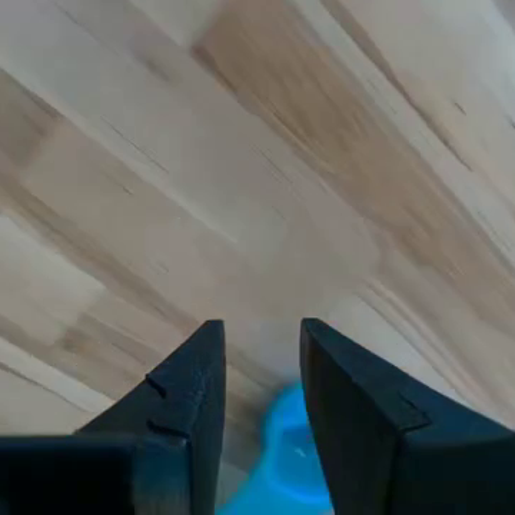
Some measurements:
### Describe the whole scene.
The camera looks down at a pale wooden surface with brown streaks and grain running diagonally. Two dark gripper fingers reach in from the bottom corners. A bright blue object is partly visible between them at the bottom edge.

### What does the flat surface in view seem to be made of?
Wood

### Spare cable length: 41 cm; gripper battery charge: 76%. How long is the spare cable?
41 cm

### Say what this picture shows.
A gripper with two dark fingers is above a light wooden surface, with a bright blue object partly in view near the bottom.

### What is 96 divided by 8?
12

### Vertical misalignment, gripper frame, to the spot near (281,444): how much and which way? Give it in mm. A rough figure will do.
Go 93 millimetres down.

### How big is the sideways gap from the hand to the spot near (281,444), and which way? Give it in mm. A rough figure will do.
Should be 15 millimetres right.

